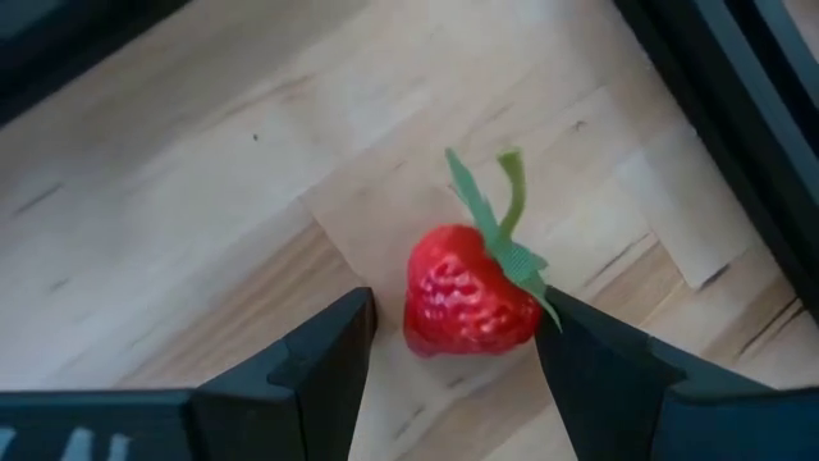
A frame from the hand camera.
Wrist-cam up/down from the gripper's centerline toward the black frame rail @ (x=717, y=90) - Up
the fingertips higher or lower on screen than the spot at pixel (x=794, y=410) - Higher
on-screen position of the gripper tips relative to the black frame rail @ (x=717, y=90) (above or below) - Below
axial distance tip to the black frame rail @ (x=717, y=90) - 1.7cm
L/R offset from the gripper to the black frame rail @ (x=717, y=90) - Right: 6.8cm
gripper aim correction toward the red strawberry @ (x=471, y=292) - Right: 0.2cm, up: 1.1cm
